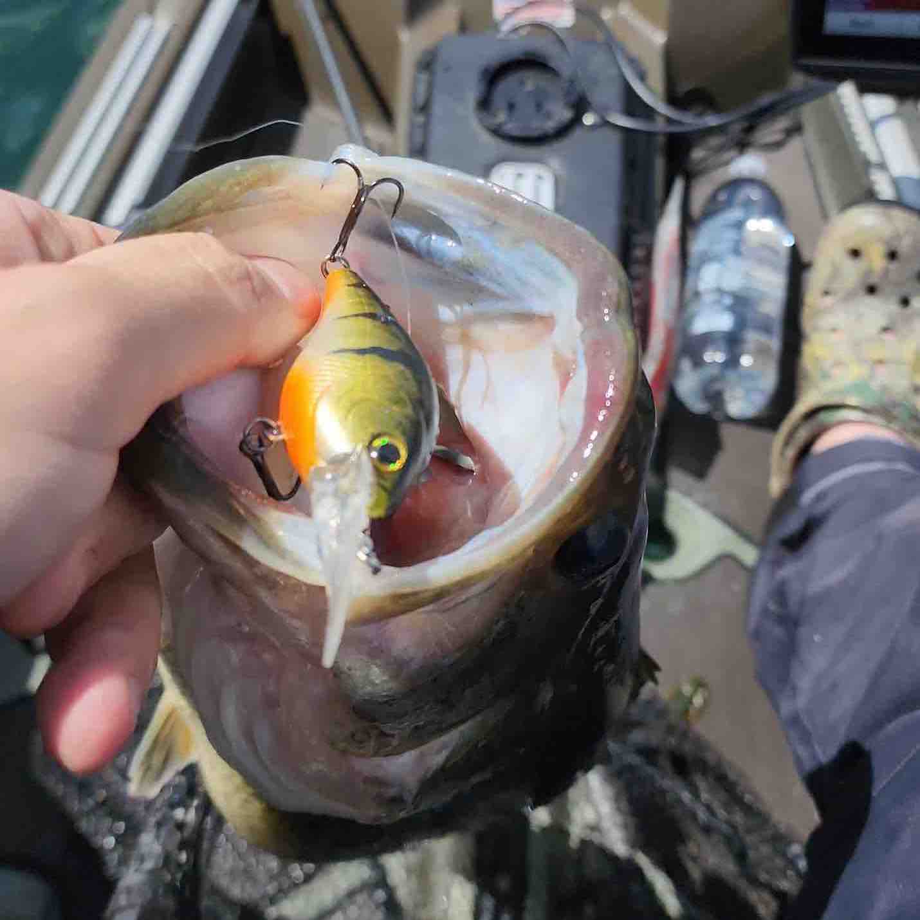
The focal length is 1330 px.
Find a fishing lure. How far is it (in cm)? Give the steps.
Pixel: (355, 385)
Endpoints: (358, 170), (369, 513)
Size in pixels = sqrt((369 - 358)**2 + (513 - 170)**2) = 343 px
Physical size ~ 7.9 cm
Depth = focal length * physical size / size in pixels = 1330 * 7.9 / 343 = 30.6 cm
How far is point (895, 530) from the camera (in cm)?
61.2
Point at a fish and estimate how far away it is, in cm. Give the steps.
Pixel: (453, 548)
Endpoints: (348, 857), (469, 179)
Size in pixels = sqrt((469 - 348)**2 + (857 - 179)**2) = 689 px
Physical size ~ 17.9 cm
Depth = focal length * physical size / size in pixels = 1330 * 17.9 / 689 = 34.6 cm
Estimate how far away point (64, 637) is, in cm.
36.1
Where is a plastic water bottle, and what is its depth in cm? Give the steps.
Pixel: (736, 303)
Endpoints: (723, 417), (749, 179)
Size in pixels = sqrt((749 - 723)**2 + (417 - 179)**2) = 239 px
Physical size ~ 15.1 cm
Depth = focal length * physical size / size in pixels = 1330 * 15.1 / 239 = 84.0 cm
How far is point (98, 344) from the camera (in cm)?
30.3
